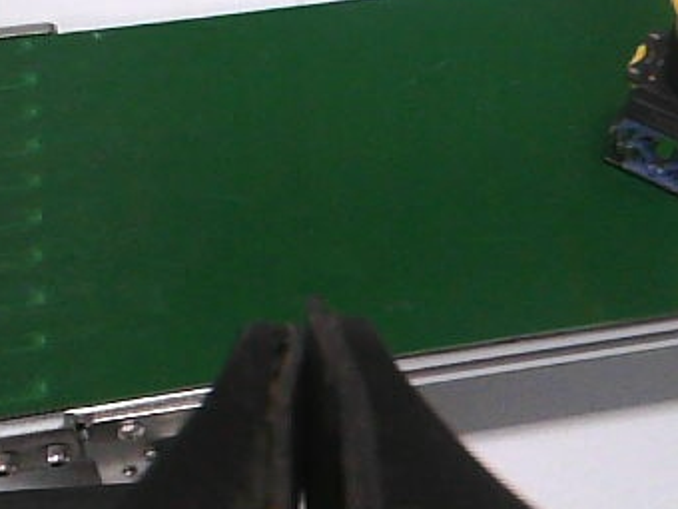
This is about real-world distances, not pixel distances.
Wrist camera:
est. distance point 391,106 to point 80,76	112 millimeters
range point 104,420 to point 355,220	100 millimeters
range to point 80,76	345 millimeters
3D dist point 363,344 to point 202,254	206 millimeters
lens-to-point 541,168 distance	335 millimeters
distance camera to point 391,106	346 millimeters
